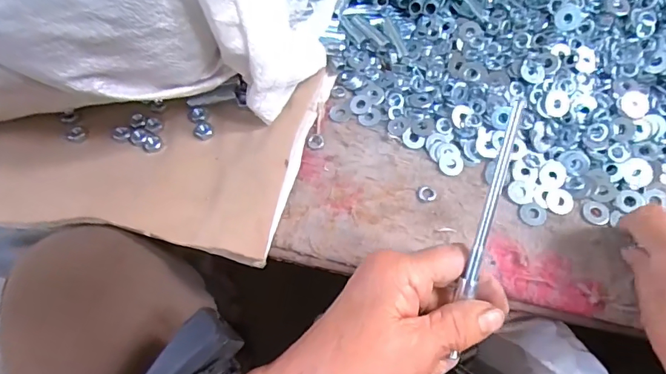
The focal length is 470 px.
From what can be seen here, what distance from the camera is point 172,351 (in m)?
0.25

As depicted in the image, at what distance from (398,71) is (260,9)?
14.6cm

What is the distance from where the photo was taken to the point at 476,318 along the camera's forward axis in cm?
24.8

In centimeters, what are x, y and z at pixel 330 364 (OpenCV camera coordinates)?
(-0.1, 8.6, 22.7)

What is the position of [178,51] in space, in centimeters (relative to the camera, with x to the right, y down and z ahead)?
(-10.0, -8.8, 30.5)

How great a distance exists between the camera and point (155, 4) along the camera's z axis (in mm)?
272

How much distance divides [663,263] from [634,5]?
22.1 cm

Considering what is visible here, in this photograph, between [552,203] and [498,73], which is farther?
[498,73]

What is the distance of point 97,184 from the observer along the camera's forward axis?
1.169 feet

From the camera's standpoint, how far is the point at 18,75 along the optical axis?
291 mm

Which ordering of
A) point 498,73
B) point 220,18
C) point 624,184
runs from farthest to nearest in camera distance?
point 498,73, point 624,184, point 220,18

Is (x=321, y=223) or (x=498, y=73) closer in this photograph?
(x=321, y=223)

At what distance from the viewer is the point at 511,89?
14.64 inches

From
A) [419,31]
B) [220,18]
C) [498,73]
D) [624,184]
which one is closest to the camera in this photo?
[220,18]

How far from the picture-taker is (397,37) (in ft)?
1.39

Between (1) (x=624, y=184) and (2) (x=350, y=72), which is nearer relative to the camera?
(1) (x=624, y=184)

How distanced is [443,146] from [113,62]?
0.24 metres

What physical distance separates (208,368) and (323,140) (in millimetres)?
200

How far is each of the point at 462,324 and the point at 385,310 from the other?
42 mm

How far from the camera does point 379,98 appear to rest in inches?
15.62

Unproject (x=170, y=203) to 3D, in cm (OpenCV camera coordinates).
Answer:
(-12.2, 1.3, 35.2)

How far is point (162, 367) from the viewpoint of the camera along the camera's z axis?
9.72 inches
